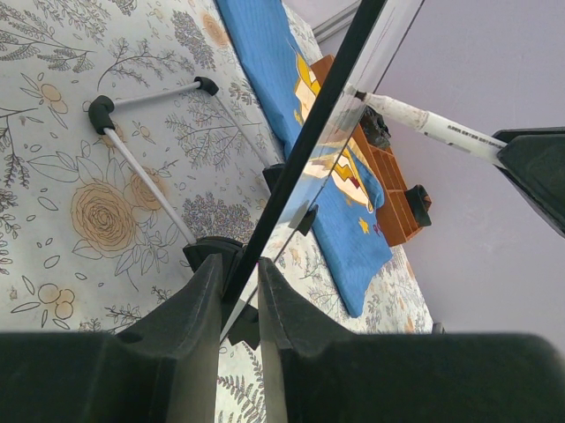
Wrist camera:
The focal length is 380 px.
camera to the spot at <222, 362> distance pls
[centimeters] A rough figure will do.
~23 centimeters

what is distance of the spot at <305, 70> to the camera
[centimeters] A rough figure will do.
~60 centimeters

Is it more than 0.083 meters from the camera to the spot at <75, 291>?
yes

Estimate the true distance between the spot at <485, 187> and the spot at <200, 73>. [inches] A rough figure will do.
~28 inches

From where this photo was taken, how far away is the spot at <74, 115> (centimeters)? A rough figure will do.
~20 centimeters

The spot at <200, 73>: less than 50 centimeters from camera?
yes

